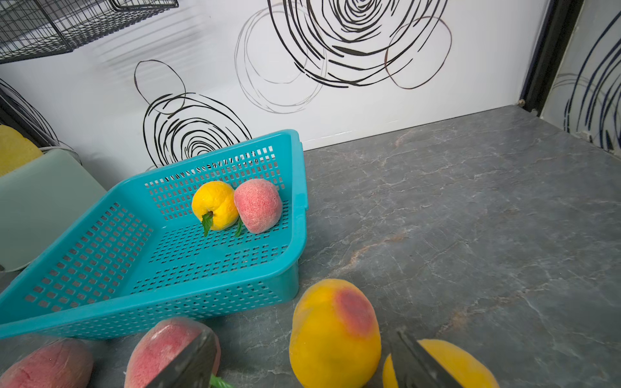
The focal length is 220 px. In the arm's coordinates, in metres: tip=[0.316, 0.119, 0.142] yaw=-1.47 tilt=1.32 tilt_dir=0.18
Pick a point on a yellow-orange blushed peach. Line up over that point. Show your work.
Yellow-orange blushed peach: at (336, 333)
Where the gripper would land: (343, 366)
Offset right in the picture ≈ -0.001 m
Offset up in the picture ≈ 0.016 m
Picture right, in the arm's axes = (cos(yaw), sin(yaw)) = (cos(-1.47), sin(-1.47)) = (0.101, -0.995)
Picture up, in the arm's axes = (-sin(yaw), cos(yaw)) = (0.995, 0.101)
Move = offset right * picture right + offset up * picture up = -0.001 * (0.101, -0.995) + 0.016 * (0.995, 0.101) = (0.016, 0.003) m
Goal = tip + move = (0.316, 0.119) + (0.016, 0.003) = (0.332, 0.122) m
Distance to move = sqrt(0.016^2 + 0.003^2) = 0.016 m
Already lined up (within 0.02 m)? 0.016 < 0.02, so yes
